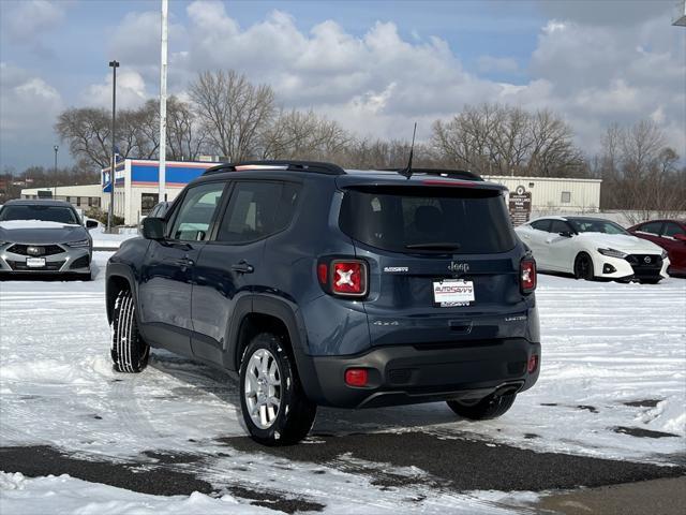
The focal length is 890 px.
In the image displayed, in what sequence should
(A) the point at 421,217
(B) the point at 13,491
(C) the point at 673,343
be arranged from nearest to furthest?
(B) the point at 13,491, (A) the point at 421,217, (C) the point at 673,343

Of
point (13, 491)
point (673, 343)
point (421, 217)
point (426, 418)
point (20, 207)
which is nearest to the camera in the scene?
point (13, 491)

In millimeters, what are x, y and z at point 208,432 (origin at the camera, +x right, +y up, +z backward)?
(-915, -1193, -6043)

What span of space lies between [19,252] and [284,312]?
10.7m

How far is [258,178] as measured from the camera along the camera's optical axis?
6301 mm

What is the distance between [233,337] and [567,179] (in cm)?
6561

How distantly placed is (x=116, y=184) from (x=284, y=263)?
2301 inches

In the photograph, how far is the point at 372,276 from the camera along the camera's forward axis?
5277 millimetres

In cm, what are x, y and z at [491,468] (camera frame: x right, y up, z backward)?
(89, -126, -533)

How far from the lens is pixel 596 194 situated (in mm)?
69688

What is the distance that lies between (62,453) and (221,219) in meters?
2.02

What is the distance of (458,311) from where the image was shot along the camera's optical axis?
5492 mm

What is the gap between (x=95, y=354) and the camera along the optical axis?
8617 mm

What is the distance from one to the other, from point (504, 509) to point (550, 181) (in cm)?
6541

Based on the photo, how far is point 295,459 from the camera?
5430 millimetres

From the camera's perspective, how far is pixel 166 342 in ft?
23.3

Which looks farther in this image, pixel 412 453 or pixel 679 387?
pixel 679 387

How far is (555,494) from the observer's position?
4.84 metres

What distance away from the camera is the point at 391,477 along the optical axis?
16.7 ft

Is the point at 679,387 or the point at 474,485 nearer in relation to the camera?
the point at 474,485

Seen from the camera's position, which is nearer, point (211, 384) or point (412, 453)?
point (412, 453)

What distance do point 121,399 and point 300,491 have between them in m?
2.68

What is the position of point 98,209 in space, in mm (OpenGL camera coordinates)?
(-18583, 3619, -67375)
